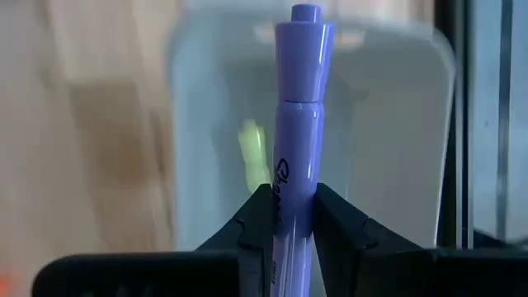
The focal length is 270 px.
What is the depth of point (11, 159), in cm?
15.6
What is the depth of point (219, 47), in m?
0.178
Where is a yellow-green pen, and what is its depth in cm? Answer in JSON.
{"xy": [252, 143], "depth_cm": 17.4}
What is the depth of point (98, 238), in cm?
17.3
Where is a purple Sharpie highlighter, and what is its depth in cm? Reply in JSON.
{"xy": [296, 116], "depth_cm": 8.7}
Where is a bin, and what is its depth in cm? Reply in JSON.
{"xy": [388, 148], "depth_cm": 17.4}
